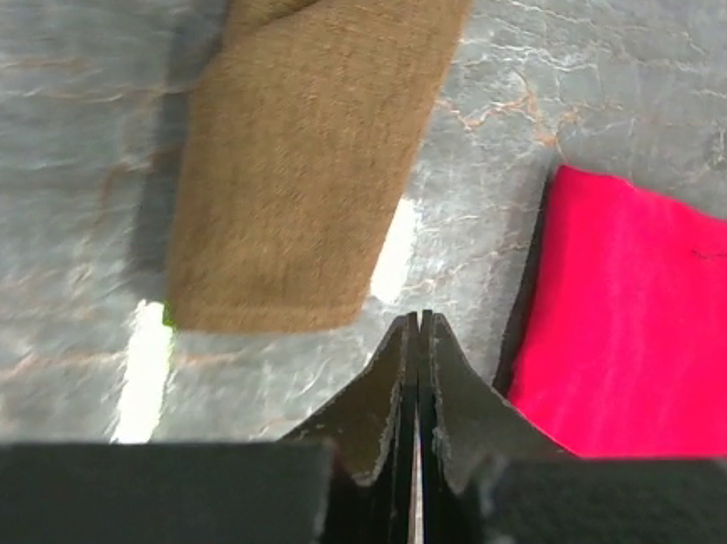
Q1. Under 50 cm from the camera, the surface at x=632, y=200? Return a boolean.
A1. True

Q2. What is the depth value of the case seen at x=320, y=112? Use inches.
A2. It's roughly 8.1 in from the lens.

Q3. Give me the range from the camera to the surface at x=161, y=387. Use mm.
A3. It's roughly 228 mm from the lens.

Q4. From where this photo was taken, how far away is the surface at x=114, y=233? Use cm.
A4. Estimated at 20.8 cm.

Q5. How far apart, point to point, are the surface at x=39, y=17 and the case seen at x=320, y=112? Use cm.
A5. About 8.0 cm.

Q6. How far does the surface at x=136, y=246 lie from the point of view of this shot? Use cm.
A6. About 21.3 cm.

